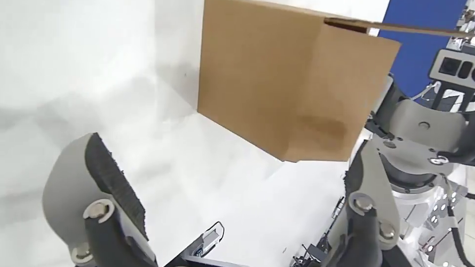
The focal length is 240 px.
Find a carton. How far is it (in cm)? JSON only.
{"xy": [277, 88], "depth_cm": 12.6}
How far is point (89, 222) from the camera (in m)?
0.072
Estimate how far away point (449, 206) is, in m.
0.218
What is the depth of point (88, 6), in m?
0.097
